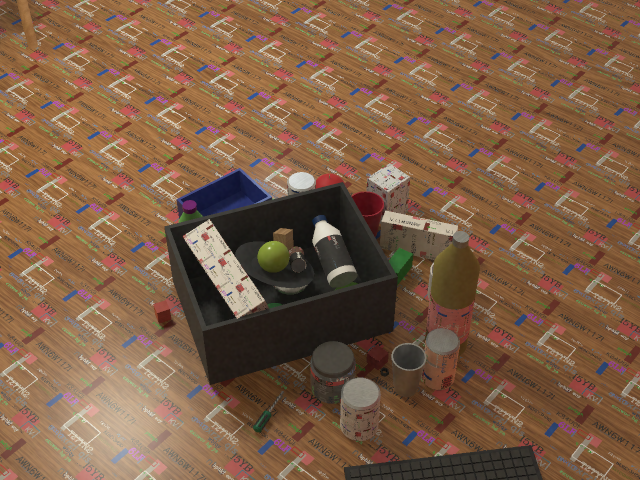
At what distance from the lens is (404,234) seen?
7.093ft

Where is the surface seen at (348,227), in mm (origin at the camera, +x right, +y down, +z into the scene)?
(63, -27, 2135)

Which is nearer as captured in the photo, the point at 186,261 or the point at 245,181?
the point at 186,261

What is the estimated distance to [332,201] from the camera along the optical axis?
2138mm

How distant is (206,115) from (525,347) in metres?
1.062

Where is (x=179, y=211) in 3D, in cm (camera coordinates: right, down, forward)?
(-32.6, -6.6, 225.1)

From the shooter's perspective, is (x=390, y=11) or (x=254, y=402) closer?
(x=254, y=402)

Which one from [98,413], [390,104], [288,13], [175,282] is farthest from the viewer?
[288,13]

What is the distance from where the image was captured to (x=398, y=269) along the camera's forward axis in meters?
2.111

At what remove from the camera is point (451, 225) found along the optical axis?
2146mm

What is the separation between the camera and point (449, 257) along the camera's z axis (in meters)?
1.823

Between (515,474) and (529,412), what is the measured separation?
0.157m

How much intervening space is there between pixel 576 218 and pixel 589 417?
1.848ft

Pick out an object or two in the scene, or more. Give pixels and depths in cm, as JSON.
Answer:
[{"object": "can", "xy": [360, 409], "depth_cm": 177.8}, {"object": "bottle", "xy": [454, 289], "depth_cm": 184.4}]

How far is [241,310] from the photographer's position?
185.2cm

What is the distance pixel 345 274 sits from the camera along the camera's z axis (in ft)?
6.502

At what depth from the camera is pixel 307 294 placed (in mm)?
2114

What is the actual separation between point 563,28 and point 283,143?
96.4 centimetres
